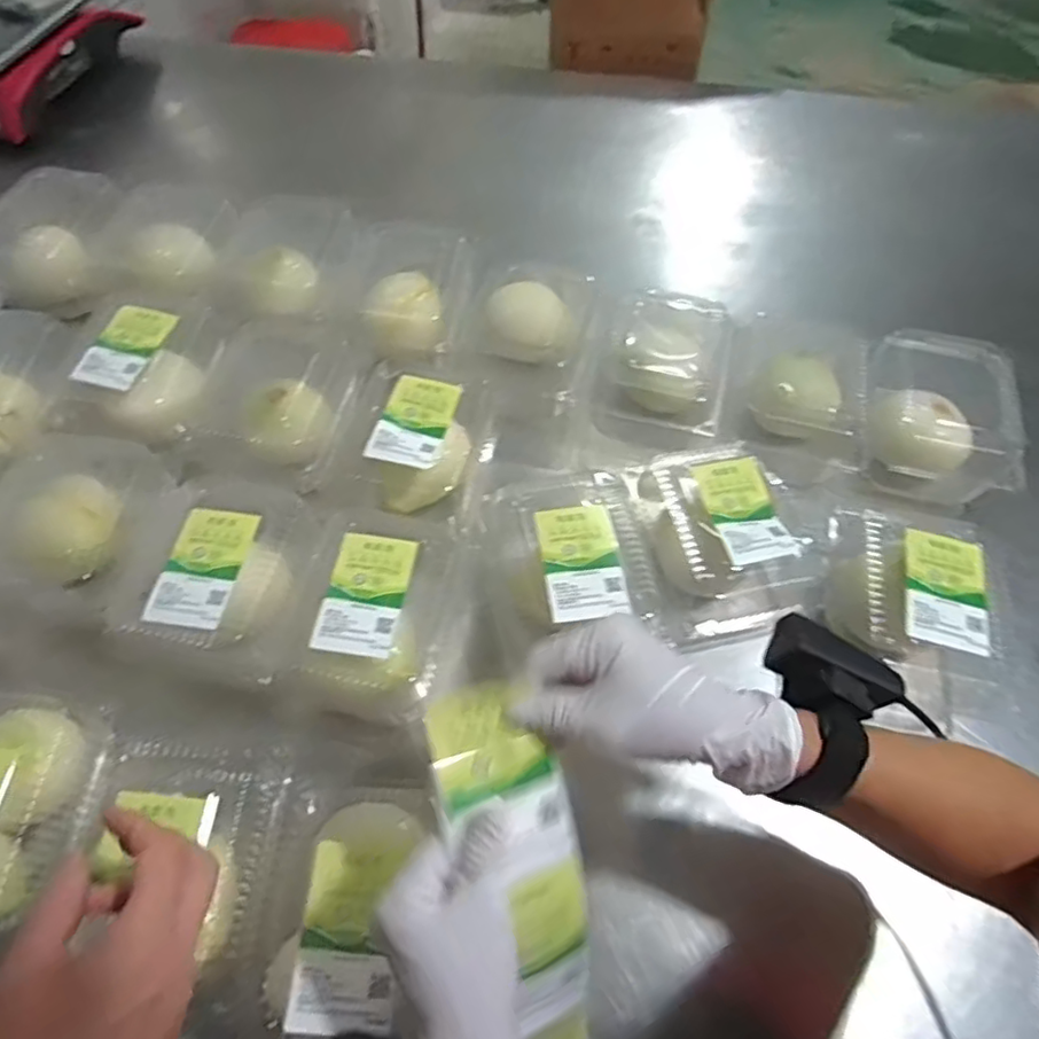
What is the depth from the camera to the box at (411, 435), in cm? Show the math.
Edges: (439, 368), (401, 518)
True size across the line of sight ≈ 14.6 cm
Size in pixels = √((439 − 401)² + (518 − 368)²) = 155 px
Focal length ≈ 690 px
Distance from the camera = focal length × true size / size in pixels = 690 × 14.6 / 155 = 65.0 cm
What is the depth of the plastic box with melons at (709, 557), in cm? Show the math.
Edges: (700, 450), (748, 637)
True size across the line of sight ≈ 17.7 cm
Size in pixels = √((748 − 700)² + (637 − 450)²) = 193 px
Distance from the camera = focal length × true size / size in pixels = 690 × 17.7 / 193 = 63.3 cm
